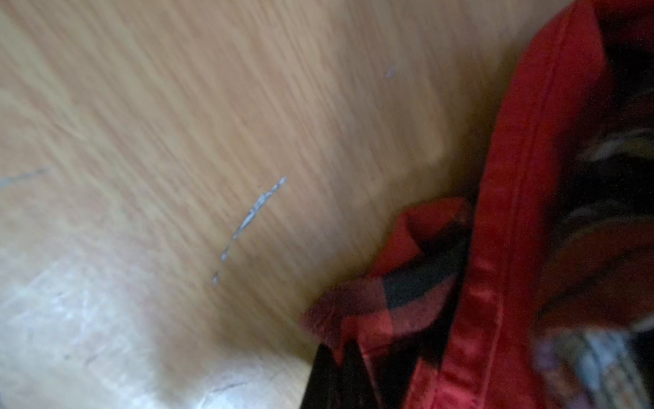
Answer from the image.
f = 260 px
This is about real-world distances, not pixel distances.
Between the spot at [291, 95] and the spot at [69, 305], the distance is 8 cm.
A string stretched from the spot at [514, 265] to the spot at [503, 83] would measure 8 cm.
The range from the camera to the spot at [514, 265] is 8 cm.
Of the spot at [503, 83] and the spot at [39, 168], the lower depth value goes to the spot at [39, 168].
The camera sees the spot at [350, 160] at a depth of 9 cm.
